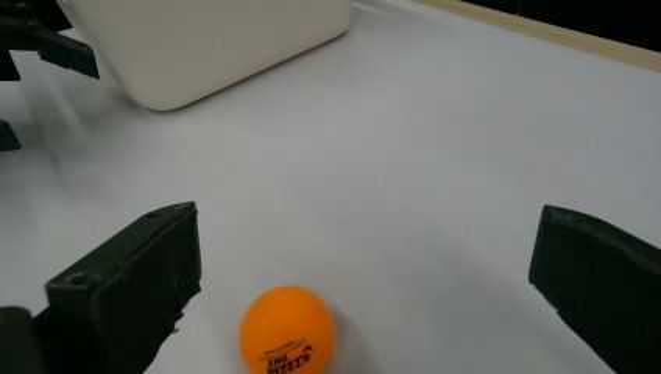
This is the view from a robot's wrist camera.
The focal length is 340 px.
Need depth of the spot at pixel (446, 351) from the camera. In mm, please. Roughly 152 mm from the viewpoint.
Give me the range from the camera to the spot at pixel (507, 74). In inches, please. Around 11.9 in.
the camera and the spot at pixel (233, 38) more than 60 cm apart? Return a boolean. false
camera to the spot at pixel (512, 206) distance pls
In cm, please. I'd say 20.4 cm.
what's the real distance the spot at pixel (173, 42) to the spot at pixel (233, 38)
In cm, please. That's roughly 4.9 cm.
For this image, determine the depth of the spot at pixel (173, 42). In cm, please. I'd say 25.6 cm.
